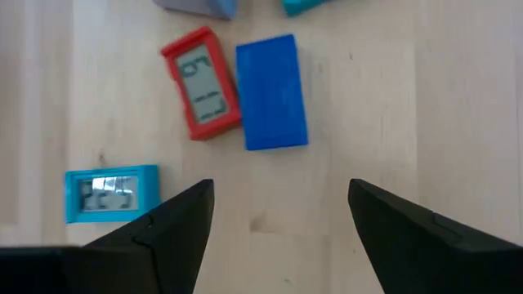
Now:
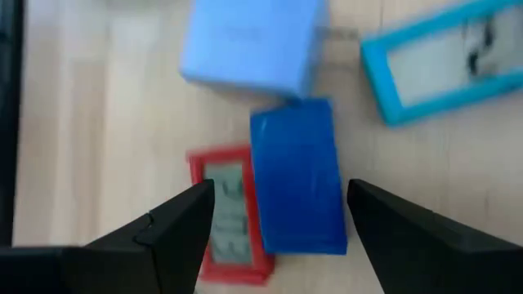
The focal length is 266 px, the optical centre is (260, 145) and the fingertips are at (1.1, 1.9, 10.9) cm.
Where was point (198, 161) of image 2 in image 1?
[170, 51]
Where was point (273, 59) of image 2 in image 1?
out of view
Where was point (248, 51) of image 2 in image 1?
out of view
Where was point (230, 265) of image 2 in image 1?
[210, 122]
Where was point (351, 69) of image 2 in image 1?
out of view
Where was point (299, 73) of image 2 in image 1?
out of view
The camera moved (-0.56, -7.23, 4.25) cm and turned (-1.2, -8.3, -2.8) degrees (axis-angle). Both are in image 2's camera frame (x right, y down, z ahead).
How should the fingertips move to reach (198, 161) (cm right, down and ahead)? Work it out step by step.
Same point in image 1: (170, 51)
Lens distortion: small
Corrected for the turn = (170, 51) rotated by (1.2, 8.3, 2.8) degrees = (215, 45)
Shift in y = 45 - 161 = -116 px
Pixels from centre = 45 - 145 = -100 px
Depth = (focal length * move down - pixels from centre * move ahead) / shift = (266 * (-7.23) - (-100) * 4.25) / (-116) = (-1923.18 - (-425)) / (-116) = -1498.18 / (-116) = 12.9 cm
Right of the camera = (x - centre x) * depth / focal length = (198 - 260) * 12.9 / 266 = -3.0 cm
Down from the camera = (y - centre y) * depth / focal length = (161 - 145) * 12.9 / 266 = 0.8 cm
From the fingertips = (right, down, depth) - fingertips = (-3.0, 0.8, 12.9) - (1.1, 1.9, 10.9) = (-4.1, -1.1, 2.0) cm
Between the fingers? no
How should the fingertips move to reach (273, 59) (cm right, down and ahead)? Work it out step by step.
Same point in image 1: out of view, so can't triangulate
Depth by eye ≈ 10.6 cm
Right of the camera = (x - centre x) * depth / focal length = (273 - 260) * 10.6 / 266 = 0.5 cm
Down from the camera = (y - centre y) * depth / focal length = (59 - 145) * 10.6 / 266 = -3.4 cm
From the fingertips = (right, down, depth) - fingertips = (0.5, -3.4, 10.6) - (1.1, 1.9, 10.9) = (-0.6, -5.3, -0.3) cm
Between the fingers? no
